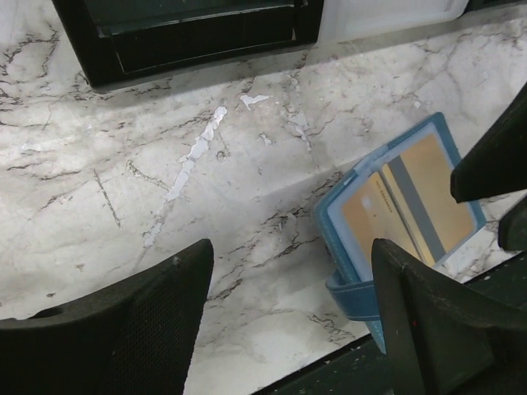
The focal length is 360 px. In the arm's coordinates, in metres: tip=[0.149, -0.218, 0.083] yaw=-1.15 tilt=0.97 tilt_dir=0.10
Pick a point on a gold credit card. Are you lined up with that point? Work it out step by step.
Gold credit card: pixel (402, 209)
Where the gripper would land, going straight down: (243, 234)
Offset right in the picture ≈ 0.106 m
Offset up in the picture ≈ 0.015 m
Picture right, in the arm's axes = (cos(yaw), sin(yaw)) = (cos(-1.15), sin(-1.15)) = (0.408, -0.913)
Picture up, in the arm's axes = (-sin(yaw), cos(yaw)) = (0.913, 0.408)
Move = offset right * picture right + offset up * picture up = 0.106 * (0.408, -0.913) + 0.015 * (0.913, 0.408) = (0.057, -0.091) m
New position = tip + move = (0.149, -0.218) + (0.057, -0.091) = (0.206, -0.309) m
Distance to move = sqrt(0.057^2 + (-0.091)^2) = 0.107 m
Lined up (within 0.02 m)? 0.107 >= 0.02, so no
